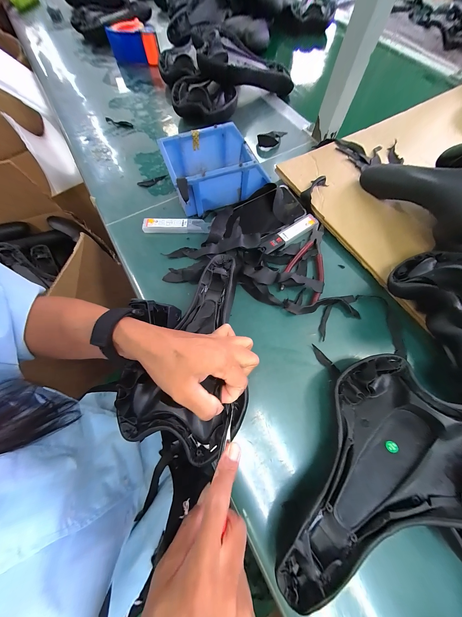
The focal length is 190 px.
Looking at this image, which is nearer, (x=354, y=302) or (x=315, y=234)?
(x=354, y=302)

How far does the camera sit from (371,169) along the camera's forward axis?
1.192ft

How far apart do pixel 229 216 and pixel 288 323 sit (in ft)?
0.704

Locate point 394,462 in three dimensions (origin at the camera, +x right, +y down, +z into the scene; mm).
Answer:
(169, 159, 201)

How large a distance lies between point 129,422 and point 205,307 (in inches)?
6.45

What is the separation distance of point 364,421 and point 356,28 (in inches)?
23.36

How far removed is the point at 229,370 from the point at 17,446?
195 millimetres

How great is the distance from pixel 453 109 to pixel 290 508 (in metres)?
0.874

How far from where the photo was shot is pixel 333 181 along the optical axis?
386 millimetres

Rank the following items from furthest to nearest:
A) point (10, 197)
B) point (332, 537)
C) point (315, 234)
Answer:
point (10, 197) > point (315, 234) > point (332, 537)

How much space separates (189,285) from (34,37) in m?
1.206

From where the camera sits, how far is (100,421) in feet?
1.032

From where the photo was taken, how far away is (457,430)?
0.620 ft

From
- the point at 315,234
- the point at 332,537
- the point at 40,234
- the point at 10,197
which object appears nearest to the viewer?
the point at 332,537

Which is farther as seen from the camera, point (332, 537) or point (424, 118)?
point (424, 118)

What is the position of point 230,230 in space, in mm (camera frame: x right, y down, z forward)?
(-2, -137, 340)

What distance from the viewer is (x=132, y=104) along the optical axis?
1.711 ft

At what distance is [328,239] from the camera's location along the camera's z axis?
357 mm

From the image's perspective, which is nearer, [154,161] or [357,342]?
[357,342]

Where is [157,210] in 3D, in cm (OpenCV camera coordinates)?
(-14.6, -19.5, 38.5)

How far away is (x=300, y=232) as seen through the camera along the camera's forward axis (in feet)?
1.163

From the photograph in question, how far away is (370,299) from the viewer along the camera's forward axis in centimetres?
31.1

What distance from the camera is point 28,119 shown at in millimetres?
661
